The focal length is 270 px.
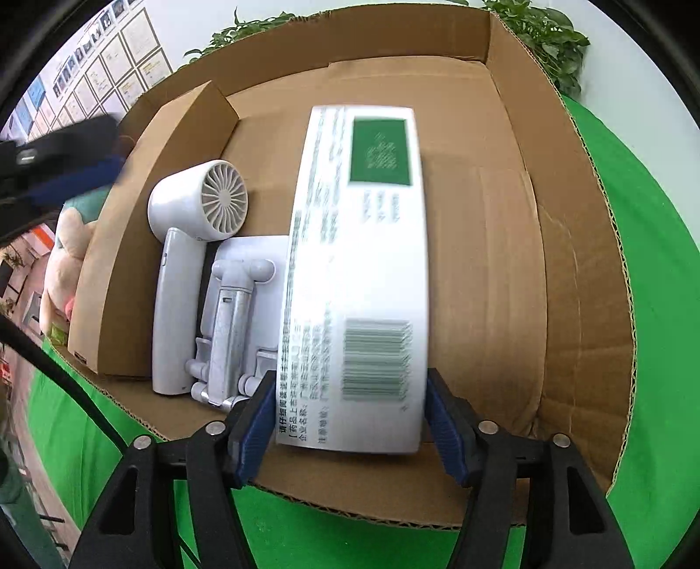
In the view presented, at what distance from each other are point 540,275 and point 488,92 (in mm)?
181

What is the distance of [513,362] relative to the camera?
0.118 m

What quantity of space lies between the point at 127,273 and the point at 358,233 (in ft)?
0.443

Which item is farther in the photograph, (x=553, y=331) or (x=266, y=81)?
(x=266, y=81)

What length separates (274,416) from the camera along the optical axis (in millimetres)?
97

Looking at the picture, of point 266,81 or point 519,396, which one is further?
point 266,81

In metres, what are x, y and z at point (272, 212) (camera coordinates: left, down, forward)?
(0.051, -0.059, 0.168)

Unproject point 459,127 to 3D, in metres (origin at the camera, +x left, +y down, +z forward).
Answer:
(-0.083, -0.131, 0.159)

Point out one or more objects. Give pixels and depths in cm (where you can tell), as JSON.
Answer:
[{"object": "cardboard box", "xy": [569, 280]}, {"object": "white medicine box", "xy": [359, 280], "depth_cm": 11.1}, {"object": "white folding stand", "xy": [236, 307], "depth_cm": 12.4}, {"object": "white hand fan", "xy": [193, 245], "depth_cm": 13.6}]

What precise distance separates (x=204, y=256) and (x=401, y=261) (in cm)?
12.4

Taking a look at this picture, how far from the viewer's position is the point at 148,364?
0.136m

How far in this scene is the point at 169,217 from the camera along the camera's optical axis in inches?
4.89

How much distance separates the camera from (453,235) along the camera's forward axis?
0.141 m

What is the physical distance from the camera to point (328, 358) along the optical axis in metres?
0.105

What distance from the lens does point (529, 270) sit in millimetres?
126

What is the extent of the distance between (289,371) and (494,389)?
101 millimetres

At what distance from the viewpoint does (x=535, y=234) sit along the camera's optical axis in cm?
12.9

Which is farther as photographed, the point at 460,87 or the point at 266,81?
the point at 266,81
